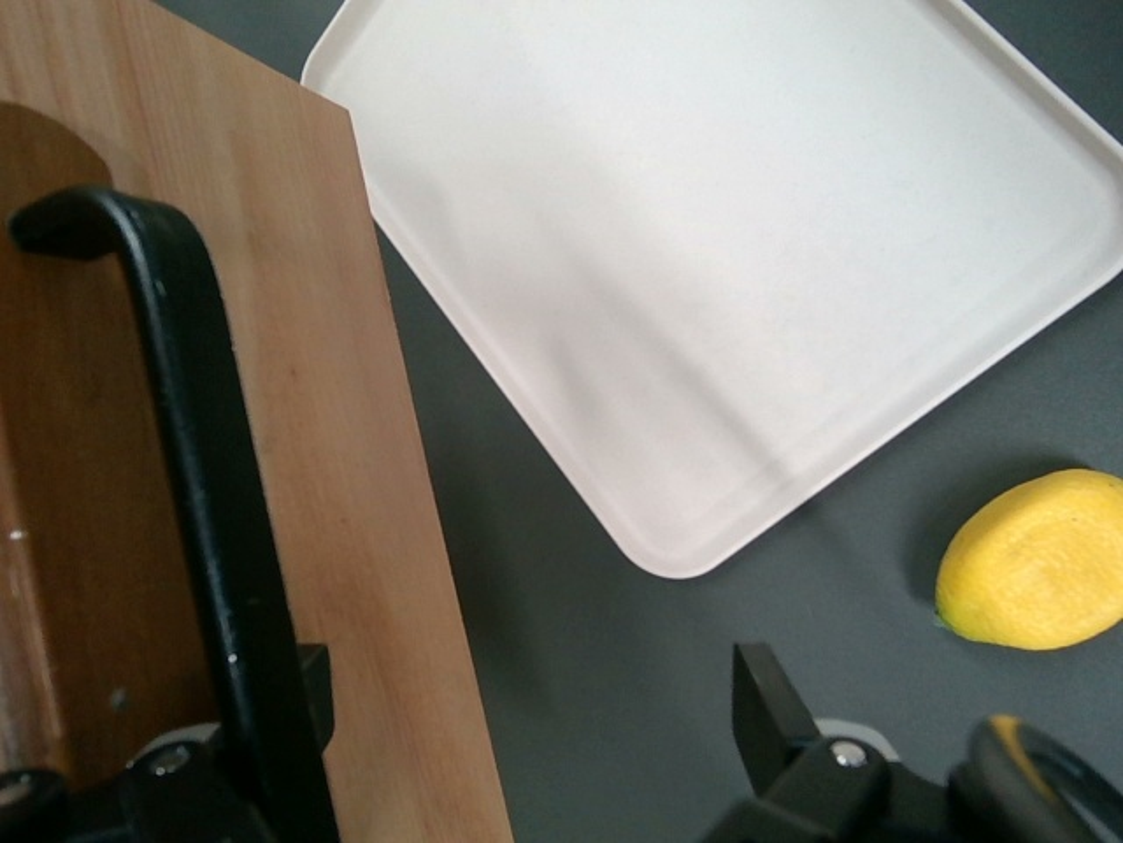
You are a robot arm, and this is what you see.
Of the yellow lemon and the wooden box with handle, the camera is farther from the yellow lemon.
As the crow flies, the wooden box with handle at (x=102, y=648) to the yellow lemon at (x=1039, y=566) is 11.6 in.
